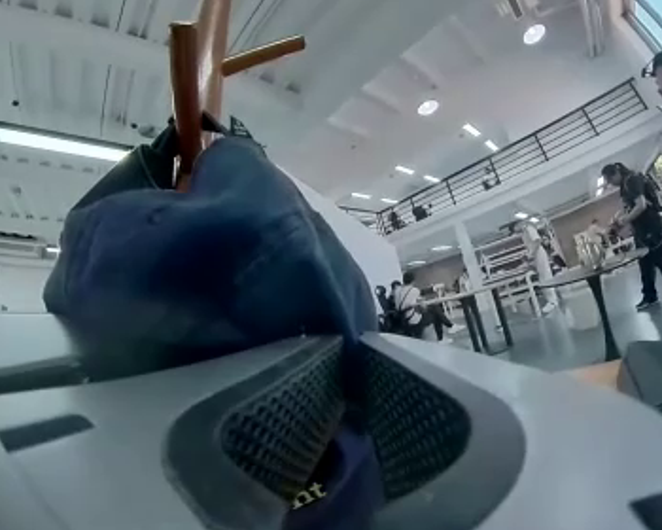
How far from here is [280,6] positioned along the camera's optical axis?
124.5 cm

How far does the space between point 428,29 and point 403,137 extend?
579.1 centimetres

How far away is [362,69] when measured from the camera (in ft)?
5.263

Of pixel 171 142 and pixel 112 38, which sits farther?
pixel 112 38

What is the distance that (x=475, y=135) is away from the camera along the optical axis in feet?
18.959

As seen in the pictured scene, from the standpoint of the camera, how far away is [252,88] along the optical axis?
1742 mm

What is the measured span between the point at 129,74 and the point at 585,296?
468.6 centimetres

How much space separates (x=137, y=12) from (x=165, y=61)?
1.160ft

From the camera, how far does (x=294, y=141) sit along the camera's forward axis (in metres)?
2.311

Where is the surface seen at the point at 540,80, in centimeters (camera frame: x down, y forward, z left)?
(-370.1, 433.4, -447.3)

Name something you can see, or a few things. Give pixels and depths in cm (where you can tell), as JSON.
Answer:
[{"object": "pole", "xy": [190, 93], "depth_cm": 12.7}, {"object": "cap", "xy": [210, 254]}]

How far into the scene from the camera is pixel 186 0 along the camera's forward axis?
3.559 ft

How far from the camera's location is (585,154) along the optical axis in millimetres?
4192

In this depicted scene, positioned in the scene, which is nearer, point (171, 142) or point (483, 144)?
point (171, 142)

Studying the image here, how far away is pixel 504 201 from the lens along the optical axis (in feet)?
19.226

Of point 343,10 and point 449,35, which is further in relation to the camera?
point 449,35

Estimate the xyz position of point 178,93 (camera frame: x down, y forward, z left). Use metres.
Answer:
(-0.089, 0.127, 0.085)

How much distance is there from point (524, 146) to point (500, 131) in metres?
0.676
